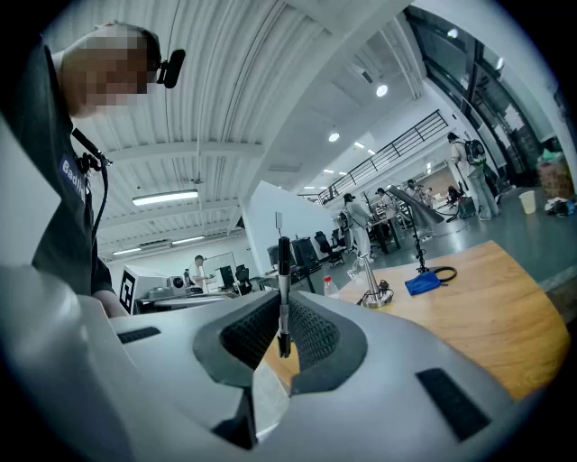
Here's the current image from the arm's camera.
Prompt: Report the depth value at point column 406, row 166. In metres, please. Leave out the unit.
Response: 3.79

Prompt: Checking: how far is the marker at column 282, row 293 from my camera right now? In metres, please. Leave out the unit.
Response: 0.10

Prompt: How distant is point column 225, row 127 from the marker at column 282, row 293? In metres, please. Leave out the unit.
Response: 2.17

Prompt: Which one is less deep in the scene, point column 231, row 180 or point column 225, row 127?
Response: point column 225, row 127

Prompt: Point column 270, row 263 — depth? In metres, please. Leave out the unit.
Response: 3.54

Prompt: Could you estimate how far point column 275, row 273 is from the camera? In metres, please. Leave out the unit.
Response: 2.18

